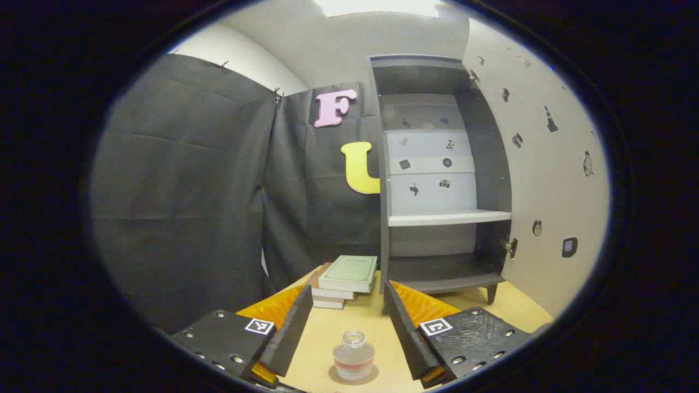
distance camera to the spot at (353, 302): 54.4 centimeters
measured distance the spot at (372, 79) to the spot at (231, 206): 94.6 centimeters
the spot at (231, 206) depth from viewpoint: 80.8 centimeters
the spot at (331, 295) observed depth: 52.7 centimeters
distance from camera to the spot at (372, 79): 43.5 centimeters
the spot at (353, 302) distance from the spot at (488, 129): 86.4 centimeters
